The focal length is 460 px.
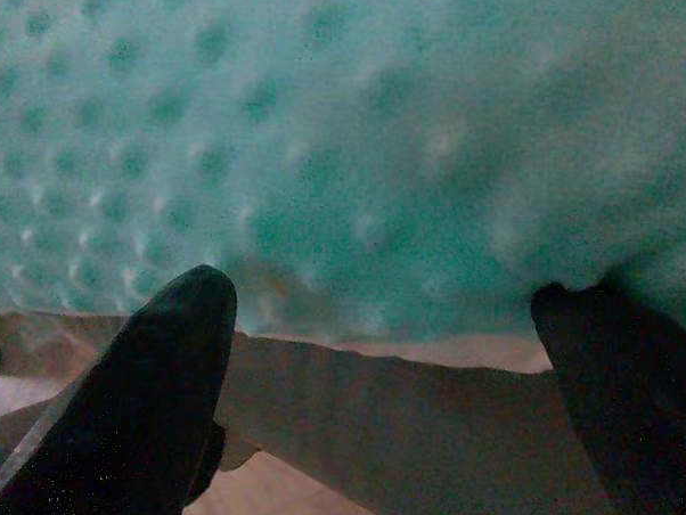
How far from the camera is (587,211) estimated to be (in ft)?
0.239

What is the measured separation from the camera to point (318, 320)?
11.3cm

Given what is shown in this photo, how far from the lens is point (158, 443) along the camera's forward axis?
0.063 m

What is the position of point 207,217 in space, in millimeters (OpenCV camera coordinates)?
(-31, -9, 104)

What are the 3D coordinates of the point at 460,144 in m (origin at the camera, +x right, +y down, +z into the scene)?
(0.019, -0.018, 0.074)

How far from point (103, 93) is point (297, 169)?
5.2cm

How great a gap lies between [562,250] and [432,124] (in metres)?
0.032

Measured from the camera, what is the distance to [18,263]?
0.146 m

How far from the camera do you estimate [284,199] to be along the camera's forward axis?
93mm

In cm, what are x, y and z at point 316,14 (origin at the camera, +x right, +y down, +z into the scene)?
(-0.5, -4.1, 7.7)

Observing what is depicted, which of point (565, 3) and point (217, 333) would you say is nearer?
point (565, 3)

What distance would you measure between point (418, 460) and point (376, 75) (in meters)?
0.170

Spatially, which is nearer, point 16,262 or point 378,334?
point 378,334

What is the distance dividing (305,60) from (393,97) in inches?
0.69

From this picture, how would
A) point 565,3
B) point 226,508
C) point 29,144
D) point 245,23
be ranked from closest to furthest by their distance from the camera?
point 565,3 → point 245,23 → point 29,144 → point 226,508

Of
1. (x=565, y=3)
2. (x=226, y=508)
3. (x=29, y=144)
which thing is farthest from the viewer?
(x=226, y=508)

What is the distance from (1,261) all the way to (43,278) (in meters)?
0.015

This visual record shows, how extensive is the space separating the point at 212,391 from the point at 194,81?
0.061 m

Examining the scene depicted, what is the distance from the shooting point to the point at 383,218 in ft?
0.286

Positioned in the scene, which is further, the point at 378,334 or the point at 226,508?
the point at 226,508

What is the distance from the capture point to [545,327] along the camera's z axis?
0.283 ft

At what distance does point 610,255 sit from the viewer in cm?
7.8

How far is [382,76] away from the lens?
0.074m
